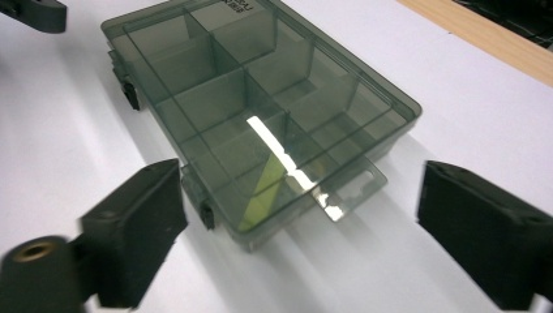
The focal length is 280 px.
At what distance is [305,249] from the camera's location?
0.17 m

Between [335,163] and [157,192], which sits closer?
[157,192]

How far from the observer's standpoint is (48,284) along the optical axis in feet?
0.16

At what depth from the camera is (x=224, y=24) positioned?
24.1cm

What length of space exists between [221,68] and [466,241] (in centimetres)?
20.5

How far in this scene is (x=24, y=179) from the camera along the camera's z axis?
0.624ft

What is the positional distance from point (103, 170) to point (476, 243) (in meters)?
0.21

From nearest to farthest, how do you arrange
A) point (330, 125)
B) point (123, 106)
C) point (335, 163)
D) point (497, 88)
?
point (335, 163) < point (330, 125) < point (123, 106) < point (497, 88)

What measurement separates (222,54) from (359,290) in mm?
183

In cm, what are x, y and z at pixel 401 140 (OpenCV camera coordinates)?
(9.5, -1.2, 21.5)

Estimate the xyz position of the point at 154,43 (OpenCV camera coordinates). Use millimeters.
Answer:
(-102, -95, 238)

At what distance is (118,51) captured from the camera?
19.6 centimetres

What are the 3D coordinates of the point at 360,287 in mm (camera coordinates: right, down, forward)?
(47, 74, 158)

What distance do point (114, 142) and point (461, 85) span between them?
0.29 m

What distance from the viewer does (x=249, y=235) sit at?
5.21 inches

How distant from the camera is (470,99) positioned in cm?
24.0

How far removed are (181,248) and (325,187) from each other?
0.09 meters

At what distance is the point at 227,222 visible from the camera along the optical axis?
13.1cm

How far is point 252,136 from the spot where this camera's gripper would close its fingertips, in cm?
5.8

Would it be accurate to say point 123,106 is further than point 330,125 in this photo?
Yes

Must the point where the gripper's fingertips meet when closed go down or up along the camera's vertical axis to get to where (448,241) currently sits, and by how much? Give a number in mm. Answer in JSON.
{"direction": "down", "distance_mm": 19}

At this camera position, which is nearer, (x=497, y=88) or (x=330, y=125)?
(x=330, y=125)

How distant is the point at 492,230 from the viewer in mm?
69

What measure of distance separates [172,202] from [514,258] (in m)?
0.09

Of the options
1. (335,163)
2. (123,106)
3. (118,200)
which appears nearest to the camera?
(118,200)

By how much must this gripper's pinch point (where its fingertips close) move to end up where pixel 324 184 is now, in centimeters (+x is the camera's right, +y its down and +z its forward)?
(1.6, 0.8, 3.5)

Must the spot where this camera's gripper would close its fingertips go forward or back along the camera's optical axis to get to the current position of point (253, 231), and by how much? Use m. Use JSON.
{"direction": "forward", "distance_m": 0.020}
